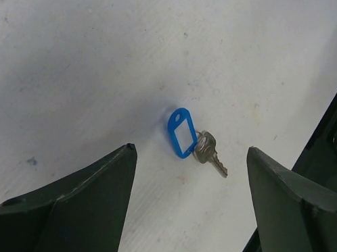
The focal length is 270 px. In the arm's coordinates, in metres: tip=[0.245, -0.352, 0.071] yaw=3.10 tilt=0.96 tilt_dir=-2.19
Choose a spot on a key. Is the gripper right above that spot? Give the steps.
Key: at (208, 150)
Going straight down, the gripper lands at: (145, 136)
Error right in the image ≈ 0.057 m
Error up in the image ≈ -0.018 m
Image right, in the arm's axes = (cos(yaw), sin(yaw)) = (cos(3.10), sin(3.10)) = (-0.999, 0.042)
Image up, in the arm's axes = (-sin(yaw), cos(yaw)) = (-0.042, -0.999)
Move = error right × image right + error up × image up = 0.057 × (-0.999, 0.042) + (-0.018) × (-0.042, -0.999) = (-0.056, 0.020) m
New position = tip + move = (0.245, -0.352) + (-0.056, 0.020) = (0.189, -0.332) m
Length of the move = √((-0.056)² + 0.020²) = 0.059 m
Lined up (within 0.02 m)? 0.059 ≥ 0.02, so no
